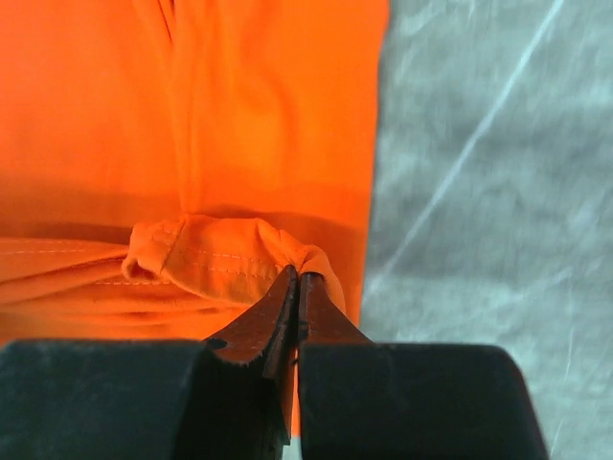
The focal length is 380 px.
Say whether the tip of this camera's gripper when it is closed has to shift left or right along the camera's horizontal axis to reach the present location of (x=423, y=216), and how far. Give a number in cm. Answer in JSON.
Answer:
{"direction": "right", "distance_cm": 5.9}

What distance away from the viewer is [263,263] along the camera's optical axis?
165 mm

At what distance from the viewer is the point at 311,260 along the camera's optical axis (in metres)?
0.153

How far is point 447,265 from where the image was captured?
0.194m

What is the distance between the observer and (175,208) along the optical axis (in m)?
0.183

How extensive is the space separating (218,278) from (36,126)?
4.35 inches

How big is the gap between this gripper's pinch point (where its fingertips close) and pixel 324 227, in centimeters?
3.9

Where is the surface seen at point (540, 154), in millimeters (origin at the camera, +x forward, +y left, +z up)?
(175, -106, 34)

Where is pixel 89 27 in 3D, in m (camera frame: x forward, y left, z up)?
(0.158, 0.095, 0.085)

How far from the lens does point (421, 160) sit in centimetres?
17.7

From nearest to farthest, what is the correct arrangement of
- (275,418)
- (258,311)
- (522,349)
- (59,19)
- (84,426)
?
1. (84,426)
2. (275,418)
3. (258,311)
4. (59,19)
5. (522,349)

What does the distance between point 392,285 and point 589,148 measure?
0.113 meters

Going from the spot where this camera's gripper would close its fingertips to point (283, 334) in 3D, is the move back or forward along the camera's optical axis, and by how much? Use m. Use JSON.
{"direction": "back", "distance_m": 0.065}

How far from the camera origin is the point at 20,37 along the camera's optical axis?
0.159 meters

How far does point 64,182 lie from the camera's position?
18.0cm

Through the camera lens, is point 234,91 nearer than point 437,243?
Yes

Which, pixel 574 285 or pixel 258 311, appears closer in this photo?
pixel 258 311

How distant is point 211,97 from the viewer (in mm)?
165

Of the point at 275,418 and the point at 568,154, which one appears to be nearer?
the point at 275,418

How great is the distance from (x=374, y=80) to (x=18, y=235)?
0.623 feet

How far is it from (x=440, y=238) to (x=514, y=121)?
64 mm

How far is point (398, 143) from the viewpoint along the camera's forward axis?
0.572ft

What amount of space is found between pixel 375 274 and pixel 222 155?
9.6 cm

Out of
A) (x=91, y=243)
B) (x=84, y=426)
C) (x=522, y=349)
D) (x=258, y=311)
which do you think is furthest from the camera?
(x=522, y=349)

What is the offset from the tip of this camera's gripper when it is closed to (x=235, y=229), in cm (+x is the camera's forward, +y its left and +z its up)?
(1.9, 3.0, 1.8)

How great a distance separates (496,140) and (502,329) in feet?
0.339

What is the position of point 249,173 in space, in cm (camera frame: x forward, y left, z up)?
(17.6, 3.0, 2.5)
